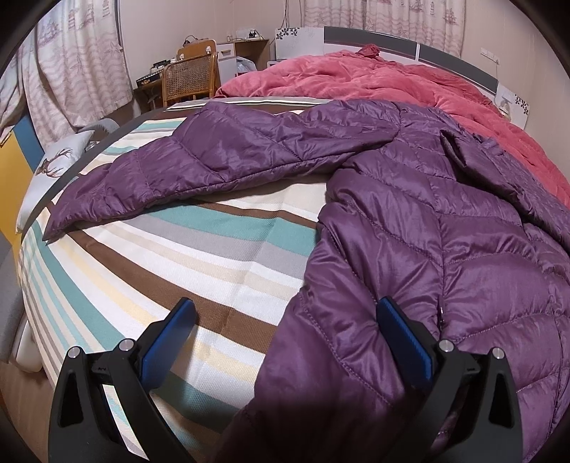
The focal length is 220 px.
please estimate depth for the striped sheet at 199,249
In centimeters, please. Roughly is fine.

15 centimeters

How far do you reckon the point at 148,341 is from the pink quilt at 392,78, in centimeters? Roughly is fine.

79 centimeters

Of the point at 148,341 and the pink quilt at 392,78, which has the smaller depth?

the point at 148,341

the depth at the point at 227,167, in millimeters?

185 millimeters

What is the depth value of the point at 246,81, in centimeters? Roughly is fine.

49 centimeters

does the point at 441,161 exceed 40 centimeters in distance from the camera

no

